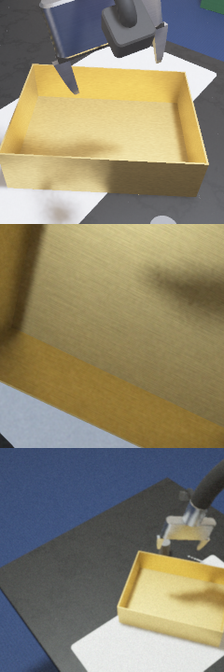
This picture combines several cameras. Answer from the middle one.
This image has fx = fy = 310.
### Let me know the depth of the spot at <20, 377>. Report lengths in meters. Reply in plain English.
Around 0.311 m.

### Please compute the straight-line distance between the bin near <154, 309> and the spot at <41, 277>. Report lengths in meters. Reply in plain English.
Looks like 0.118 m.

### Please report the distance between the lens and the spot at <37, 365>. Report lengths in meters. Reply in plain English.
Roughly 0.331 m.

### Depth to the bin near <154, 309>, please. Report lengths in meters. Reply in plain English.
Close to 0.299 m.

